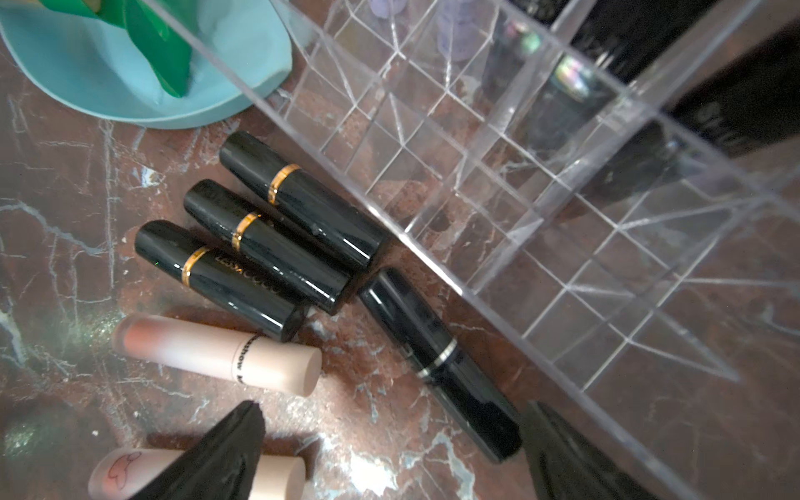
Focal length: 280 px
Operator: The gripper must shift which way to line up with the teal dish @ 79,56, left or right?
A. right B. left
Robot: B
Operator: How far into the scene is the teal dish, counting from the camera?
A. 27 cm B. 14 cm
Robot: B
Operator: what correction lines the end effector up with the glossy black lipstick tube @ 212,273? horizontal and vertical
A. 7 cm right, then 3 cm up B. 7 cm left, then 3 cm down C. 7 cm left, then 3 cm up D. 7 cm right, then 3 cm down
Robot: C
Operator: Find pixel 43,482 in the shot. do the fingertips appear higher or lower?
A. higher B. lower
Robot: A
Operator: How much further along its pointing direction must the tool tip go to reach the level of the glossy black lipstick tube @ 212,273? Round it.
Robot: 4 cm.
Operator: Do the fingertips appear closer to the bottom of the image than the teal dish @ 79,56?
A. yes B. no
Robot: A
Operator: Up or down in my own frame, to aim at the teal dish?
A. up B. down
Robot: A
